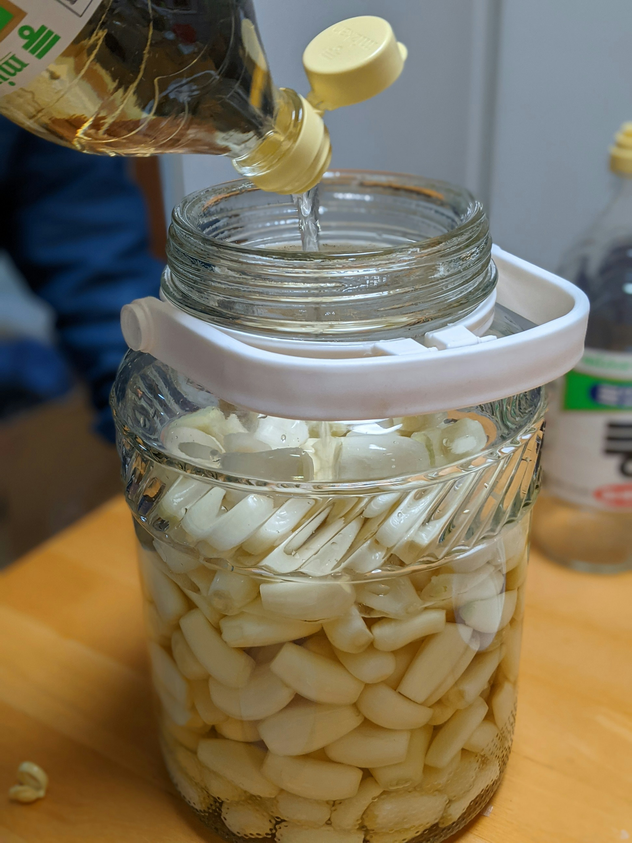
The actual distance between the peeled garlic clove located at (307, 727) and the bottle neck located at (289, 148) is close to nineteen centimetres.
The z-distance from the camera to the point at (398, 380) is thirty-seven centimetres.
The z-distance from the camera to the yellow bottle cap located at (352, 61) is forty centimetres.
As far as I can tell, the peeled garlic clove located at (307, 727) is forty-two centimetres from the camera.
From the viewpoint of this photo, the point at (202, 82) is thirty-seven centimetres away.
